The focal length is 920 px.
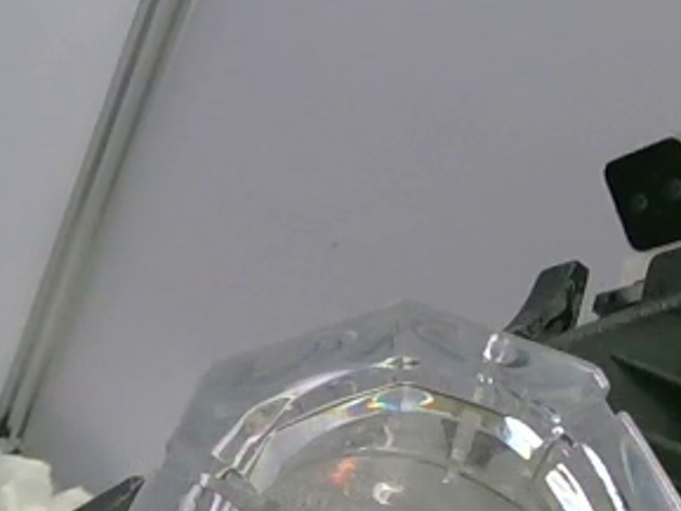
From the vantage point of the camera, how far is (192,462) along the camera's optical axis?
0.341 ft

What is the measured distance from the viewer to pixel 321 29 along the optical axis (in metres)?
0.805

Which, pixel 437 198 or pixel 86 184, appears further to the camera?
pixel 86 184

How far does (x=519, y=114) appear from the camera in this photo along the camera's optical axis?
722 millimetres

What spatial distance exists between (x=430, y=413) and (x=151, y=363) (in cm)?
86.4

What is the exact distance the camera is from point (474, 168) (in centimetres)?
74.4

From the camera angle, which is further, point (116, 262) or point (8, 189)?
point (116, 262)

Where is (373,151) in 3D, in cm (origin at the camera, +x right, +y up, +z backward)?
(2.9, 8.5, -79.1)

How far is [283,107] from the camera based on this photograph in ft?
2.730

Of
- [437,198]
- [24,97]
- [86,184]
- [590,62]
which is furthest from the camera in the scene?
[86,184]

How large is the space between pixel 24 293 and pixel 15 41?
279mm

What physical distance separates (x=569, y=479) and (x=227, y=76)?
790mm

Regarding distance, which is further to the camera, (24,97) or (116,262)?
(116,262)

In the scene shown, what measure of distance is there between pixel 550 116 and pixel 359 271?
211mm

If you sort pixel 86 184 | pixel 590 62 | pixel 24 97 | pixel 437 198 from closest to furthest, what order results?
pixel 590 62, pixel 437 198, pixel 24 97, pixel 86 184

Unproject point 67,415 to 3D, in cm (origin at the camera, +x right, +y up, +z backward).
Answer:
(-29.9, -17.7, -101.2)

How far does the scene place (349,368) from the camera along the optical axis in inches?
4.23

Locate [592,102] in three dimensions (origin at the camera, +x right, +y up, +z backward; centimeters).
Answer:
(18.8, 11.2, -69.1)

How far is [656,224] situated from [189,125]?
1.938 feet

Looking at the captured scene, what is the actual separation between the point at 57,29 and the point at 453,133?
345 mm

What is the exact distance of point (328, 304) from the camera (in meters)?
0.827

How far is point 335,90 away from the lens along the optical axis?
2.637ft

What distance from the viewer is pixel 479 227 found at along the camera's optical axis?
0.746 meters
